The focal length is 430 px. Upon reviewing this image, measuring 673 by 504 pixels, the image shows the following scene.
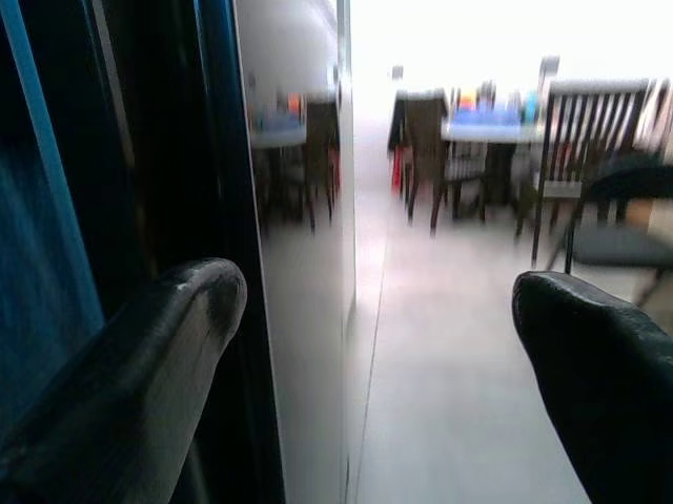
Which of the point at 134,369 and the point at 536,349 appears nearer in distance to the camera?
the point at 134,369

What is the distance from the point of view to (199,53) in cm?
16.3

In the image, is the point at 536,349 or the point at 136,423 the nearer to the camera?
the point at 136,423

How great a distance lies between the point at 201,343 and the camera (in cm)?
7.8

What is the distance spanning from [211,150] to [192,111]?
0.016 meters

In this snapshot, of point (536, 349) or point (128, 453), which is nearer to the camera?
point (128, 453)

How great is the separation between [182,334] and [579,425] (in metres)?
0.071

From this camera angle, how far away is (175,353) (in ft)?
0.218

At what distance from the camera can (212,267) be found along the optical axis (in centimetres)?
9.1

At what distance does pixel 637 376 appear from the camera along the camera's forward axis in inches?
2.44

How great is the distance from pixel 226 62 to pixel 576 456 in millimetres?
164

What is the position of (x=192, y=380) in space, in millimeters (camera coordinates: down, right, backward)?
(23, -25, -75)

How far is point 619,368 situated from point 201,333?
0.229ft

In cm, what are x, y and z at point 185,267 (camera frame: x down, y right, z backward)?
(0.4, -3.2, -9.0)

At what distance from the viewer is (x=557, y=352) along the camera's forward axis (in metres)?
0.083

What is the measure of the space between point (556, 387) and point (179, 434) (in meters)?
0.070

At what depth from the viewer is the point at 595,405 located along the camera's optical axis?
71 millimetres

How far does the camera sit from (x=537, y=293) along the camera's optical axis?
0.300 feet

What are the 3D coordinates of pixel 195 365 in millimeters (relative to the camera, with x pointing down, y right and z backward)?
(21, -25, -76)

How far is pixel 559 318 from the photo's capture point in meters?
0.083
